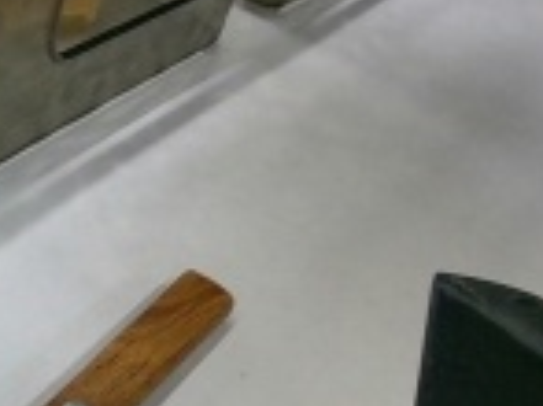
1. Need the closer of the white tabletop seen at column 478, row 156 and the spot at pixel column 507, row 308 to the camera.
the spot at pixel column 507, row 308
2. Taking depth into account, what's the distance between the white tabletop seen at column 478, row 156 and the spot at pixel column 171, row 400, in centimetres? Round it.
18 cm
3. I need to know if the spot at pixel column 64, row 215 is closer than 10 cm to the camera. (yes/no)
no
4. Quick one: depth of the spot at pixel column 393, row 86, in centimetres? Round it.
35 cm
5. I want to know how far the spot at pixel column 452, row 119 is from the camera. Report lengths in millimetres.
344 mm
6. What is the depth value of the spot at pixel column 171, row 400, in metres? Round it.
0.19 m
